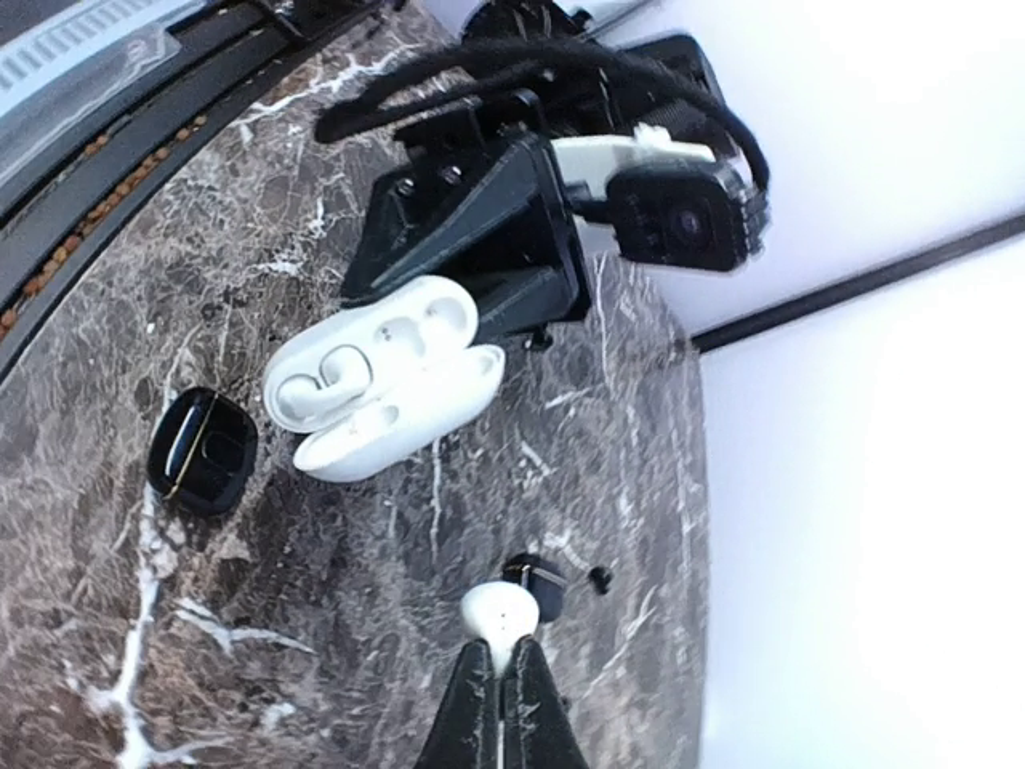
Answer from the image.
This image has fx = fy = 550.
What's the actual width across the white charging case located at [439, 399]? 1.7 cm
What's the depth of the white charging case located at [439, 399] in this frame? 14.5 cm
In the real world, how long is the white charging case located at [439, 399]? 6.2 cm
